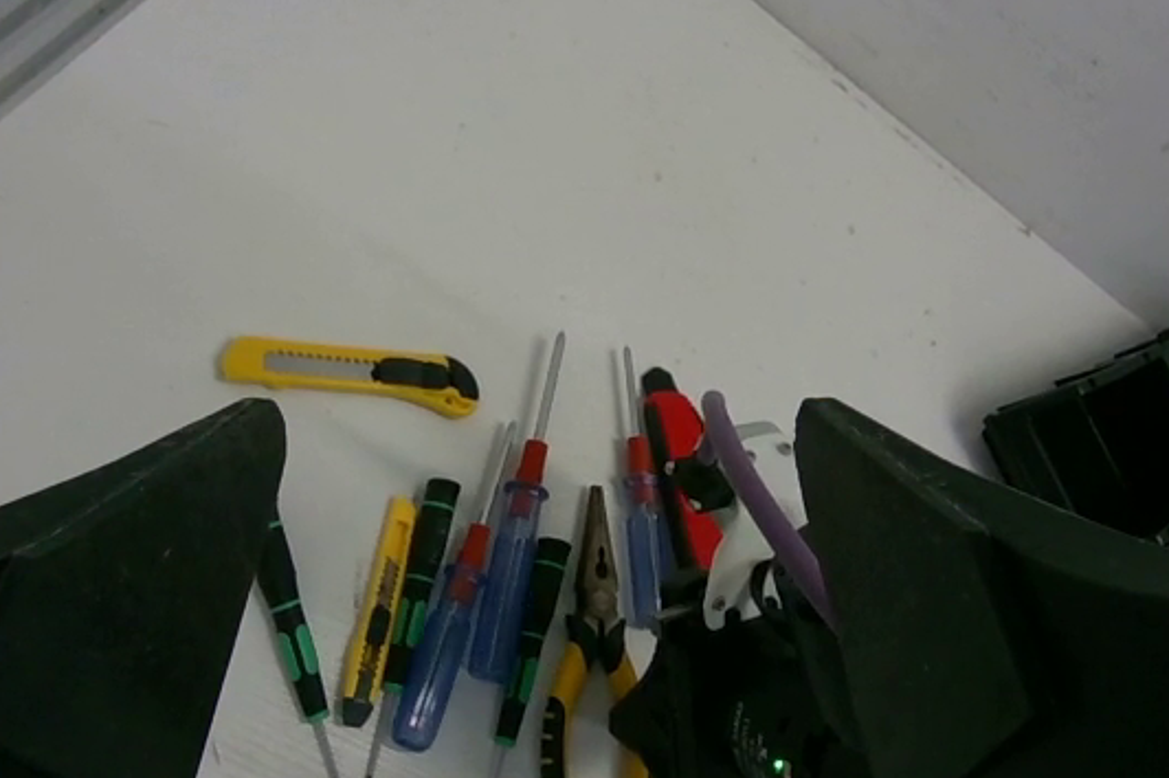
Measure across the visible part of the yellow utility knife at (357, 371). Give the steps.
Actual size ≈ 12.4 cm
Edges: (224, 350), (478, 391)
Size in pixels = sqrt((478 - 224)^2 + (391 - 350)^2) = 257 px
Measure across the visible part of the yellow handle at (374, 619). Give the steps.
Actual size ≈ 9.9 cm
Edges: (351, 723), (402, 498)
Size in pixels = sqrt((402 - 351)^2 + (723 - 498)^2) = 231 px
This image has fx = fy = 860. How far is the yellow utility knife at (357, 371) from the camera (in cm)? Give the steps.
Depth = focal length * actual size / size in pixels = 860 * 12.4 / 257 = 41.5 cm
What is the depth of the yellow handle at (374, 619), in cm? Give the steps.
Depth = focal length * actual size / size in pixels = 860 * 9.9 / 231 = 36.9 cm
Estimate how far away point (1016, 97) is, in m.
0.715
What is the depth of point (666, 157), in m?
0.601
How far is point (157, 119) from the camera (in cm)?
43.2
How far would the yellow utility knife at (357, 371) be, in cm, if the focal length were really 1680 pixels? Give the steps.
Depth = focal length * actual size / size in pixels = 1680 * 12.4 / 257 = 81.1 cm
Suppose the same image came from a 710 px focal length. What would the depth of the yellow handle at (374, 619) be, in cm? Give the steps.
Depth = focal length * actual size / size in pixels = 710 * 9.9 / 231 = 30.4 cm
